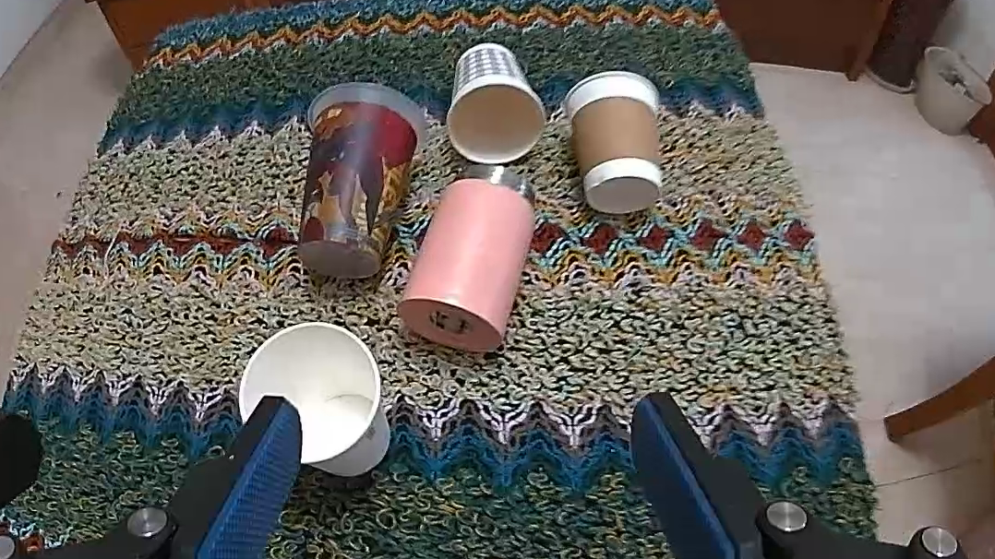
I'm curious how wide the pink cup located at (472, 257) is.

6.1 centimetres

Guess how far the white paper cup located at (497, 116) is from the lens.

40.3 centimetres

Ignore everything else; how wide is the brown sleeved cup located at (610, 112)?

5.9 centimetres

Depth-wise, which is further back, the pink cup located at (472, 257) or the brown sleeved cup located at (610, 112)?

the brown sleeved cup

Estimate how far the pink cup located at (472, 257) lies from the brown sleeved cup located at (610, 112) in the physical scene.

14.8 centimetres

